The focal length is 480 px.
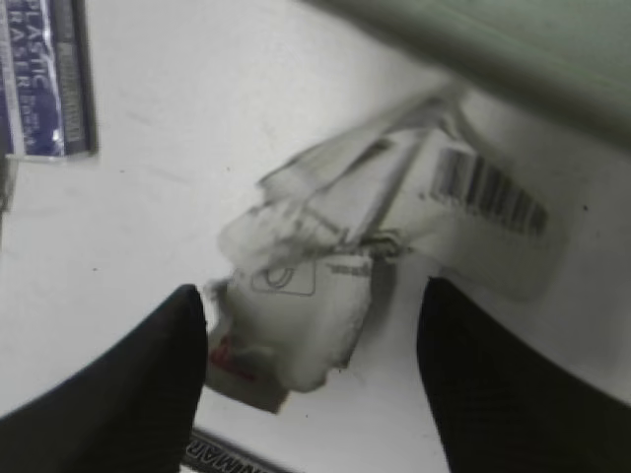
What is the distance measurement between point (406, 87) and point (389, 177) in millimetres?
21

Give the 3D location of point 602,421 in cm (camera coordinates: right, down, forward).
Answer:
(3.8, 2.7, 6.6)

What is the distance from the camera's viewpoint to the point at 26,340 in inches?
5.99

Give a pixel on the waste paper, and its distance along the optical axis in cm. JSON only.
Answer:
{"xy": [315, 266], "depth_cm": 12.5}

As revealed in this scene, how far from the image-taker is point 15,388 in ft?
0.524

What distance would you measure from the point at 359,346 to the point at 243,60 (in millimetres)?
79

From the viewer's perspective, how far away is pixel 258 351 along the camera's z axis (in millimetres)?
131

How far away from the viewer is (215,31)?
0.113 m

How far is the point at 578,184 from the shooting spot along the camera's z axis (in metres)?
0.108

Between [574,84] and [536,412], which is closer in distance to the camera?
[536,412]

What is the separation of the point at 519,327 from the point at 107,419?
9.4cm

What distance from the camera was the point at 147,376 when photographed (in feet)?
0.275

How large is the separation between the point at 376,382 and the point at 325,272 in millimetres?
34

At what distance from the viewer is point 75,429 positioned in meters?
0.063

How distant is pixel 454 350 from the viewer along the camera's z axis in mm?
97

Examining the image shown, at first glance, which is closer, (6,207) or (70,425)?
(70,425)

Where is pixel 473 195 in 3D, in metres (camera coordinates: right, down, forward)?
(0.036, -0.005, 0.113)
